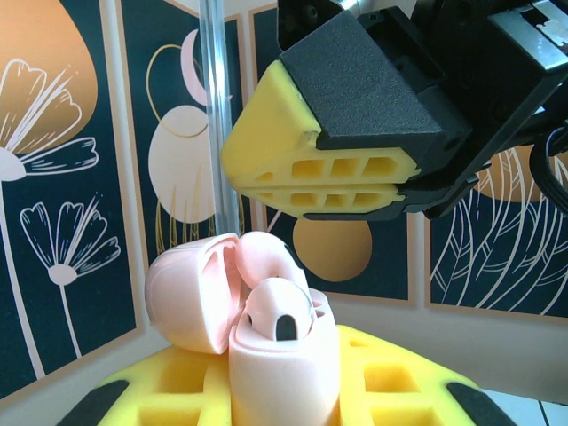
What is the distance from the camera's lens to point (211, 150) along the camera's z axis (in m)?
0.814

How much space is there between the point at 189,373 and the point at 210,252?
0.93 inches

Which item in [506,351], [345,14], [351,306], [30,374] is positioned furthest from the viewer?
[351,306]

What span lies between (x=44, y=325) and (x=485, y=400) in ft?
1.903

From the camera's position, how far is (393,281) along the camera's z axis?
0.701 meters

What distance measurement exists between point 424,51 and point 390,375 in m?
0.105

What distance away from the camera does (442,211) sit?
0.166 m

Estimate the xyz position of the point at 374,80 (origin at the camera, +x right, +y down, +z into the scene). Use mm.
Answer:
(28, -41, 107)

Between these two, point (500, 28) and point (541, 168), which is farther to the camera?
point (541, 168)

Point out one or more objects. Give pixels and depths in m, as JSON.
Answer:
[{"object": "small pink plastic earbud", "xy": [277, 312], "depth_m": 0.061}]

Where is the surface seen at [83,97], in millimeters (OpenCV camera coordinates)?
(-307, -182, 538)

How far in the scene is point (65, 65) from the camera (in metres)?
0.511

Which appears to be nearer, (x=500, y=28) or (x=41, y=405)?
(x=500, y=28)

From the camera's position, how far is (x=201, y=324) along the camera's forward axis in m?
0.064

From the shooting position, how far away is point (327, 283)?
0.767 metres

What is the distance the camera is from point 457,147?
11.2 centimetres

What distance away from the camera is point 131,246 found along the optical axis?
24.44 inches

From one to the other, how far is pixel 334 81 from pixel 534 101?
0.055 m
